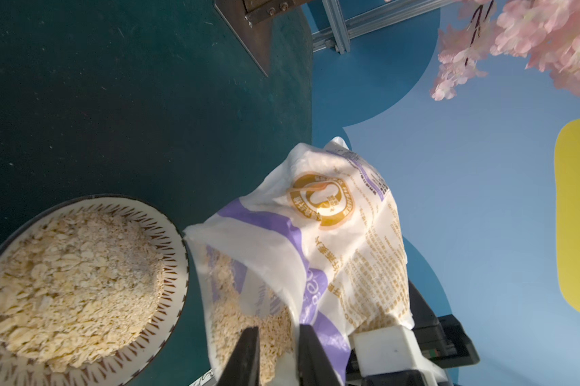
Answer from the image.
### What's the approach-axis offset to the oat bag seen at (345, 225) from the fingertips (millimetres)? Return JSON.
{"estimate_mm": 50}

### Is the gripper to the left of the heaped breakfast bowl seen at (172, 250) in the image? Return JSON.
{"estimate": false}

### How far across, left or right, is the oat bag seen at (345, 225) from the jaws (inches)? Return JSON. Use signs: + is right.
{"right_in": 1.5}

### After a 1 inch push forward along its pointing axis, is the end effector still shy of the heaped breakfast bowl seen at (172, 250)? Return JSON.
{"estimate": true}

